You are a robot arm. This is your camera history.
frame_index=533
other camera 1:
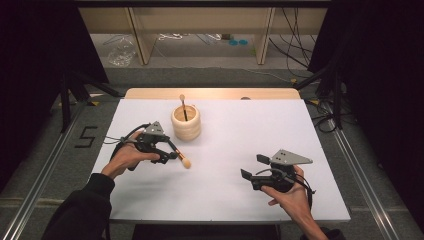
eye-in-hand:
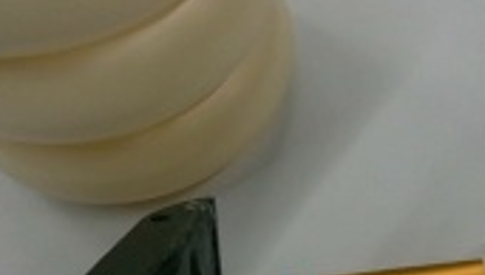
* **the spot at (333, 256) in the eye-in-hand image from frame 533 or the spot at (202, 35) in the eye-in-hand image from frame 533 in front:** the spot at (202, 35) in the eye-in-hand image from frame 533
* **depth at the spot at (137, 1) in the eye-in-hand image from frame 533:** 13.2 centimetres
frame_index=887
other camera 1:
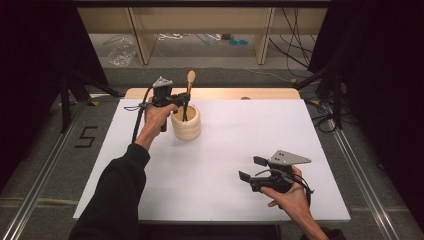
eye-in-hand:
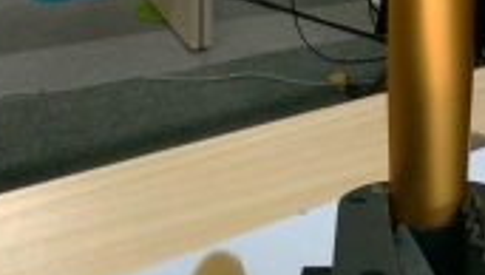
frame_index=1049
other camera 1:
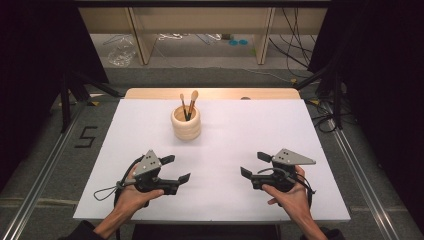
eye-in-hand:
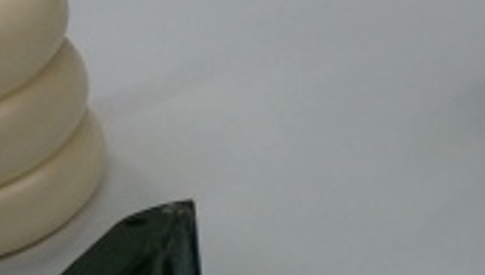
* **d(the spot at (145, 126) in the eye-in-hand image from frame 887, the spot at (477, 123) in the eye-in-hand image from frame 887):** 103.8 centimetres
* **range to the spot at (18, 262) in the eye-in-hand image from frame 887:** 31.1 centimetres
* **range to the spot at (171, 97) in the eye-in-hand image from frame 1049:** 35.0 centimetres
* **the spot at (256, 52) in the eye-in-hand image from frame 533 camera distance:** 17.5 centimetres
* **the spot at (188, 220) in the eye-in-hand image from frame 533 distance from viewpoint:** 9.5 centimetres
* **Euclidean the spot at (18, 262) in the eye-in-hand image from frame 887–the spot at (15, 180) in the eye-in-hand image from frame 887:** 98.6 centimetres
